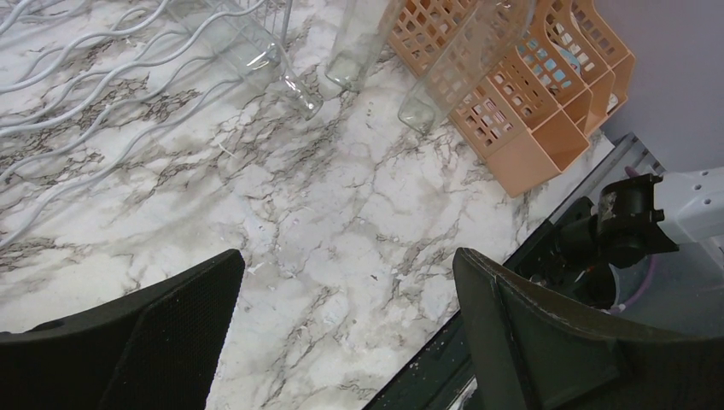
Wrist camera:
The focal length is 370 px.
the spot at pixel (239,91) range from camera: 43.2 centimetres
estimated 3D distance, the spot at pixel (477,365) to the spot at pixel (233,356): 28.3 centimetres
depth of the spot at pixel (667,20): 55.7 centimetres
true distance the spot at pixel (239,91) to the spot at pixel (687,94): 68.1 centimetres
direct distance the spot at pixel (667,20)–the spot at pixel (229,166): 67.1 centimetres
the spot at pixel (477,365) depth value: 12.3 centimetres
